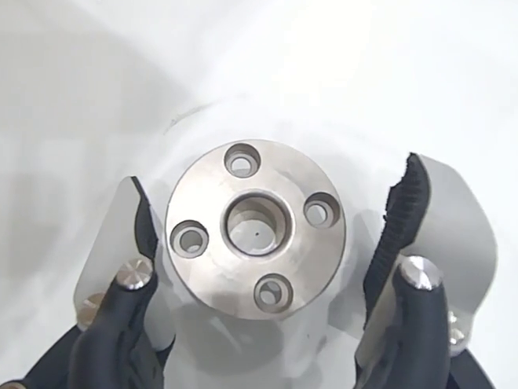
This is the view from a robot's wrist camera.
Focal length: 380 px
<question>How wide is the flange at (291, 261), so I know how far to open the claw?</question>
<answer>about 5.1 centimetres</answer>
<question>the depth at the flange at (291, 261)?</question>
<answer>about 10.6 centimetres</answer>
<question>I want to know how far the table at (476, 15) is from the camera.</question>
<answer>about 17.9 centimetres</answer>
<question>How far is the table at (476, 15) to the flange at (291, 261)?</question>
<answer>about 16.4 centimetres</answer>
